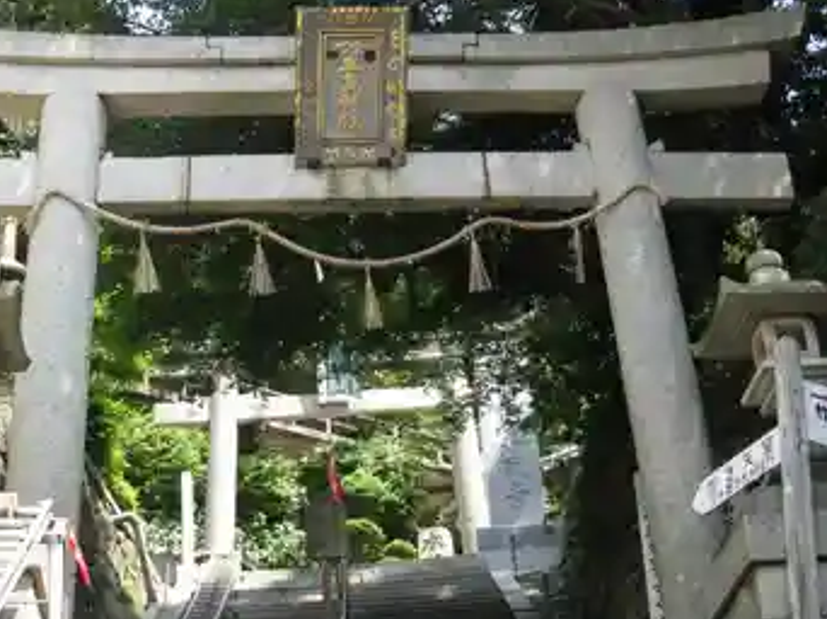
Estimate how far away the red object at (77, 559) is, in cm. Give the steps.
Opposite edges: (71, 532), (87, 587)
True size ≈ 32.7 cm
Apparent size = √((87 − 71)² + (587 − 532)²) = 57 px
Focal length ≈ 1390 px
Distance = focal length × true size ÷ apparent size = 1390 × 32.7 ÷ 57 = 797.4 cm
